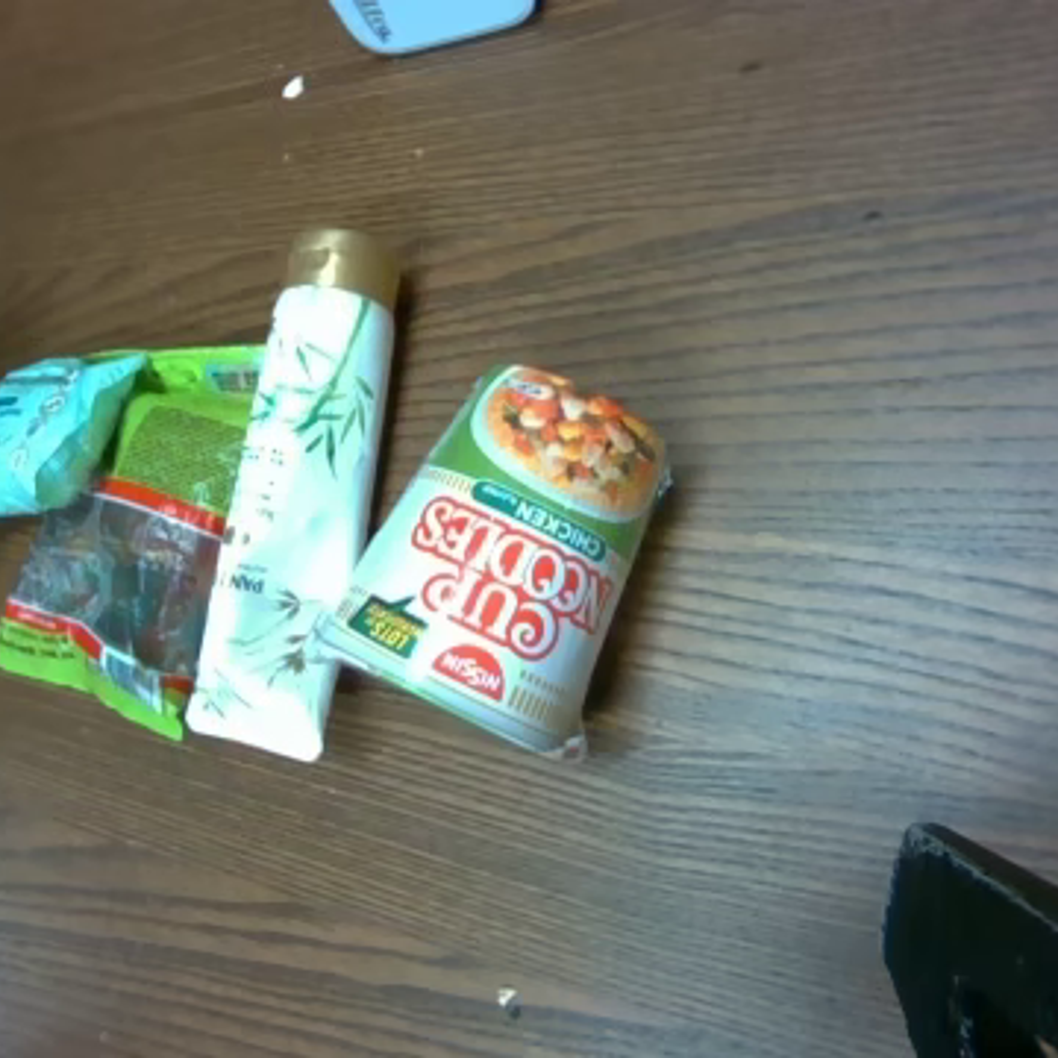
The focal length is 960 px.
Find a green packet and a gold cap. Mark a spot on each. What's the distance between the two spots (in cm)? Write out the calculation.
Green packet: pixel (107, 612), depth ≈ 41.7 cm
Gold cap: pixel (342, 260), depth ≈ 37.9 cm
Difference in the image plane ≈ 17.9 cm
Depth difference = 41.7 − 37.9 = 3.8 cm
Total distance = √(difference in the image plane² + depth difference²) = √(17.9² + 3.8²) = 18.3 cm
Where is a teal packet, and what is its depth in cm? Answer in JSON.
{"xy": [33, 442], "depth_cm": 42.1}
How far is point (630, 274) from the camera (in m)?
0.368
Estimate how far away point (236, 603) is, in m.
0.360
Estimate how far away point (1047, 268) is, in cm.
30.0
